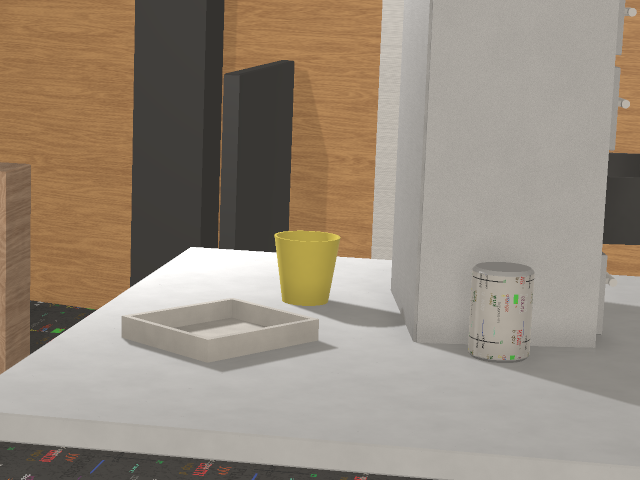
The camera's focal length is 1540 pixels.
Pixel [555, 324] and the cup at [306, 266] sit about 0.36 m from each other.
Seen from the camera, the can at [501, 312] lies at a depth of 1.81 m.
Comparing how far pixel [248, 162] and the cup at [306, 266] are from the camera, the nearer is the cup at [306, 266].
